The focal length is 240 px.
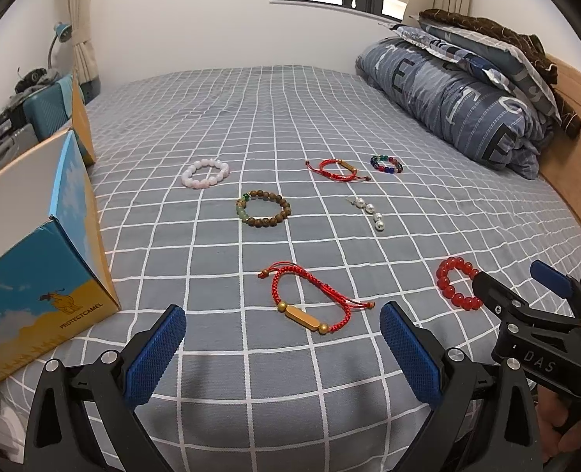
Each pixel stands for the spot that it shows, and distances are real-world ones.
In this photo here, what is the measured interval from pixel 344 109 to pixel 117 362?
2.670 feet

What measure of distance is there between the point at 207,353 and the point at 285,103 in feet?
2.438

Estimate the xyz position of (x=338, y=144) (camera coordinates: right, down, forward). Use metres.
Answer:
(0.096, -0.182, 0.449)

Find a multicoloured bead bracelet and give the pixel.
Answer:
(386, 165)

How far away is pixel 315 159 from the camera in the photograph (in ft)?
1.258

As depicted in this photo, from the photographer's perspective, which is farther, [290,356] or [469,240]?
[469,240]

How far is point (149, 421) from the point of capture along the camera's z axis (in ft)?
0.354

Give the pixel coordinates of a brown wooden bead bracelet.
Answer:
[264,208]

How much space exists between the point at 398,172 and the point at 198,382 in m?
0.417

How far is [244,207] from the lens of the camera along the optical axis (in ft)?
0.893

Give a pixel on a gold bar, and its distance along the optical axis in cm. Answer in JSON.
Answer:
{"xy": [302, 317], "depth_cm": 17.7}

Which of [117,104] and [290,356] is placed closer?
[290,356]

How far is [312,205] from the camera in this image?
0.287m

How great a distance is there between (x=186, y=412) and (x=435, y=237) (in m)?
0.320

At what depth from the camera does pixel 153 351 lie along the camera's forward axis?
2.85 inches

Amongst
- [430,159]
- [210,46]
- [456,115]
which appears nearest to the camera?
[430,159]

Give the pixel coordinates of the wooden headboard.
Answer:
(573,149)

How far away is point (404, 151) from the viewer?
0.468m

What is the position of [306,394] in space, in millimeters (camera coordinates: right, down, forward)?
(12, 107, 137)

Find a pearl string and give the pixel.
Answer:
(371, 212)

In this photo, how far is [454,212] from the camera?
0.312m

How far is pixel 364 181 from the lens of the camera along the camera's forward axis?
34.4 cm

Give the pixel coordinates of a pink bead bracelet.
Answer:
[204,173]
